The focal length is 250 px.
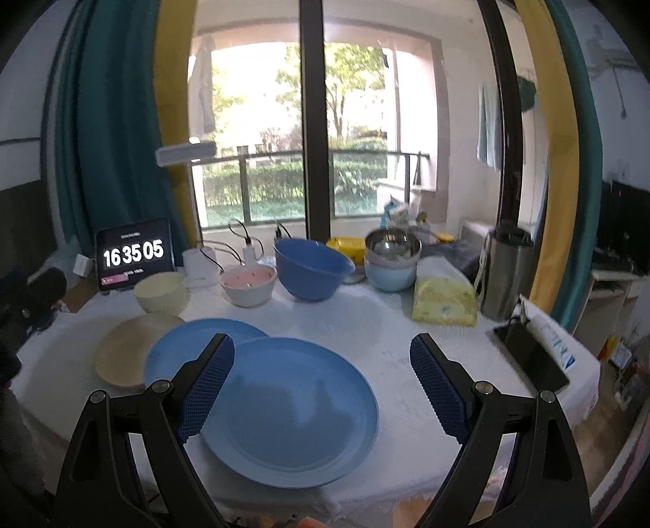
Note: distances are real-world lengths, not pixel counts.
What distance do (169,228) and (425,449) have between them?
2.346 feet

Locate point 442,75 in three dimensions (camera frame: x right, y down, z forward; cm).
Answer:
(113.0, -178.0, 162.4)

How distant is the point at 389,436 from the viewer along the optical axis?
0.216 m

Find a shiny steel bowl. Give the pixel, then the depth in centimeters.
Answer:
[392,244], 51.8 centimeters

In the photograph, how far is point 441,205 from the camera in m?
2.161

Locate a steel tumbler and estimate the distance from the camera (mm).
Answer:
(506,274), 335 mm

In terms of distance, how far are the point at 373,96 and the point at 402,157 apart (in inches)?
25.78

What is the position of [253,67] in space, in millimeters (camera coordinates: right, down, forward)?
(-480, -1402, 1310)

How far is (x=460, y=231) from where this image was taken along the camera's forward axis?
7.434 feet

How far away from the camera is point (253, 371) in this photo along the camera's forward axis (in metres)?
0.267

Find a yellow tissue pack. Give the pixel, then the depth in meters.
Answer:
(445,303), 0.386 meters

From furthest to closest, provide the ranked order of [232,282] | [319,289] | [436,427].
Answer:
1. [232,282]
2. [319,289]
3. [436,427]

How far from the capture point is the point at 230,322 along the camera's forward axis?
1.177 feet

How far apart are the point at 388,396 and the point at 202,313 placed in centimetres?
37.6

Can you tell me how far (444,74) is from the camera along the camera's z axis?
1622 millimetres

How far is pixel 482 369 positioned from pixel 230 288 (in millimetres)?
437

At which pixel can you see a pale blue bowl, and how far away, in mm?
(390,274), 465 mm

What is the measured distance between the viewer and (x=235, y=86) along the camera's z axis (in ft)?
4.464

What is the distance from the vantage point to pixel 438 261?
1.425 feet

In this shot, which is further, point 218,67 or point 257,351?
point 218,67

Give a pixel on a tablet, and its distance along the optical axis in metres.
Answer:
(136, 254), 0.536 metres

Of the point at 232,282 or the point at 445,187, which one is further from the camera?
the point at 445,187

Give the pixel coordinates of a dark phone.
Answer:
(532, 360)
